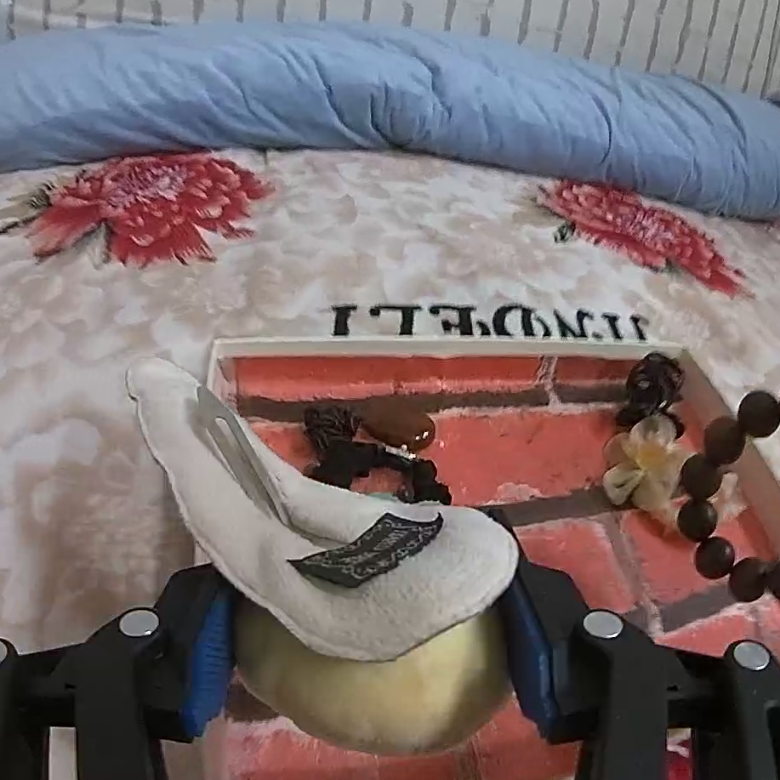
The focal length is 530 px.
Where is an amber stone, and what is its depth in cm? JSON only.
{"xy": [404, 426], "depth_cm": 28.9}
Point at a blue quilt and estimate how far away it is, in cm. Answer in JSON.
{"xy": [73, 96], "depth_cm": 50.6}
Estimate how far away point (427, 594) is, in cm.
8.4
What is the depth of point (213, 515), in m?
0.104
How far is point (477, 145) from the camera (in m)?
0.616
